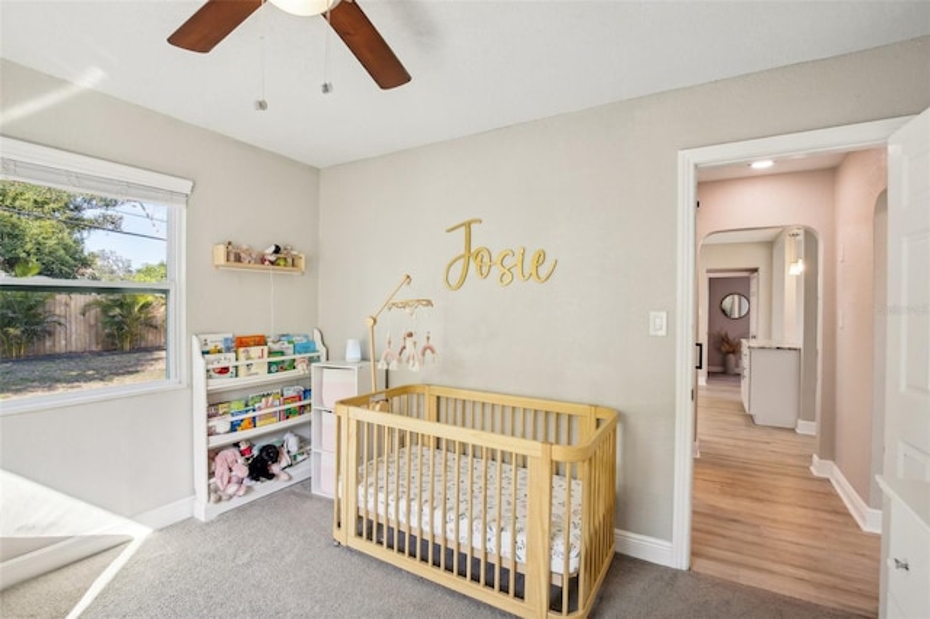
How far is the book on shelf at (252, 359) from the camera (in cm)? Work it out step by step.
Edge pixels: (252, 346), (252, 376)
Physical size ≈ 20.2 cm
Size in the image = 376 - 346 = 30 px
Focal length ≈ 430 px
Distance from the camera = focal length · physical size / size in the image = 430 · 20.2 / 30 = 289.5 cm
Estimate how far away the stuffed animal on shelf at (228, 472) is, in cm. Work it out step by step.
Edge pixels: (231, 447), (231, 497)
Physical size ≈ 31.9 cm
Size in the image = 497 - 447 = 50 px
Distance from the camera = focal length · physical size / size in the image = 430 · 31.9 / 50 = 274.3 cm
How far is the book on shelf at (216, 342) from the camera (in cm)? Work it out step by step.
Edge pixels: (200, 344), (234, 342)
Physical size ≈ 22.1 cm
Size in the image = √((234 - 200)² + (344 - 342)²) = 34 px
Distance from the camera = focal length · physical size / size in the image = 430 · 22.1 / 34 = 279.5 cm
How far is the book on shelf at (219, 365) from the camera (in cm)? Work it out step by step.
Edge pixels: (205, 361), (236, 361)
Physical size ≈ 19.8 cm
Size in the image = 236 - 205 = 31 px
Distance from the camera = focal length · physical size / size in the image = 430 · 19.8 / 31 = 274.6 cm
